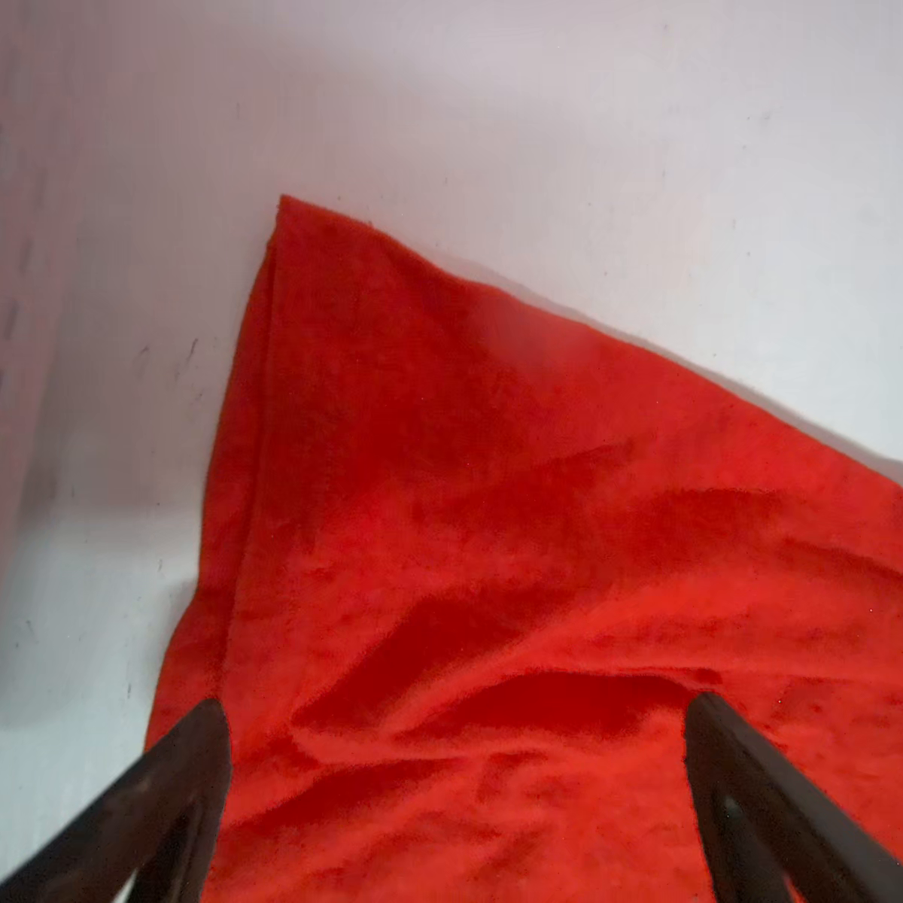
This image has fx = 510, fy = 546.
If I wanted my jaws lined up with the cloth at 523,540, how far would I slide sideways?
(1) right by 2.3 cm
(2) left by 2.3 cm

(1)

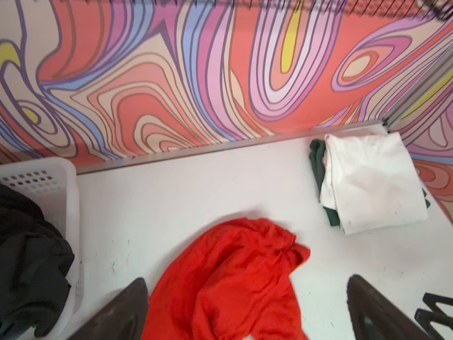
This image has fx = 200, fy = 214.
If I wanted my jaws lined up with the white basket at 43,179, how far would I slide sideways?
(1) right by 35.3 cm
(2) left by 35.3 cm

(2)

